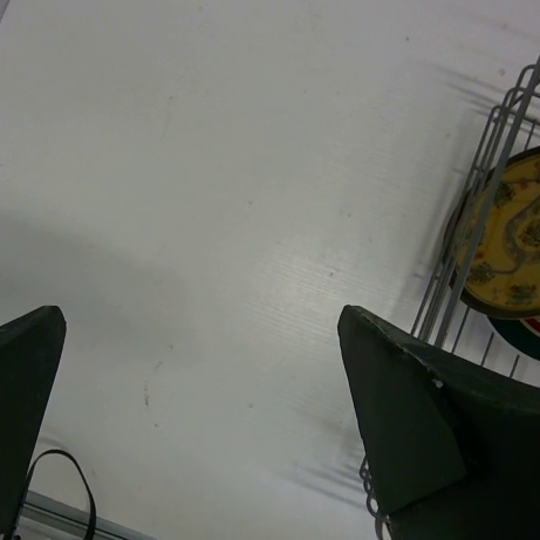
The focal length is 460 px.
measured fingertip distance to the yellow plate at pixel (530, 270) = 32 centimetres.
